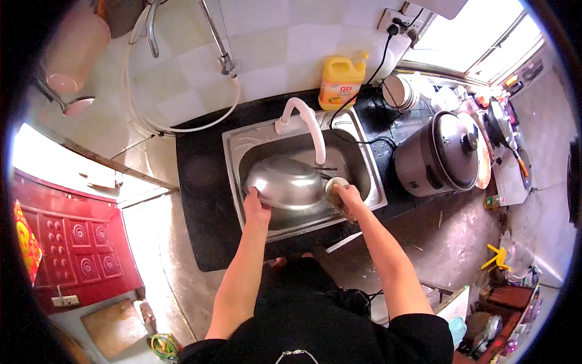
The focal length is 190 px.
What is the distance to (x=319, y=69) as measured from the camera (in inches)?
20.05

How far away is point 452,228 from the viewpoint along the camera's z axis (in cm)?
124.3

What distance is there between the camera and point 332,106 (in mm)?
626

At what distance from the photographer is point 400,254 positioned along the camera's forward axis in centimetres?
33.0

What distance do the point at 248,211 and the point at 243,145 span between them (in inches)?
11.25

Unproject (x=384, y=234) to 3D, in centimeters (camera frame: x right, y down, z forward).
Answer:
(19.8, 12.4, 38.1)

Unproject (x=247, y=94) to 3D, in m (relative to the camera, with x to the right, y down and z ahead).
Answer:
(-0.181, -0.305, 0.594)

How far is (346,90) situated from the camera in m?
0.57

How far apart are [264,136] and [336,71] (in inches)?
13.20

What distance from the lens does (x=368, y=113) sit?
705 mm

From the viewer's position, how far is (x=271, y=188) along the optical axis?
1.720ft

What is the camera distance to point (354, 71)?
1.678 feet

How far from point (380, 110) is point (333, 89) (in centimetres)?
27.5

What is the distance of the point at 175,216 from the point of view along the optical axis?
1201 mm

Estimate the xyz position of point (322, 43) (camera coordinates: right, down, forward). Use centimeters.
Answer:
(7.2, -40.4, 43.8)

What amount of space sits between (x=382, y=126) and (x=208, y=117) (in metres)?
0.68

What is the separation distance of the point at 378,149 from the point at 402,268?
18.89 inches
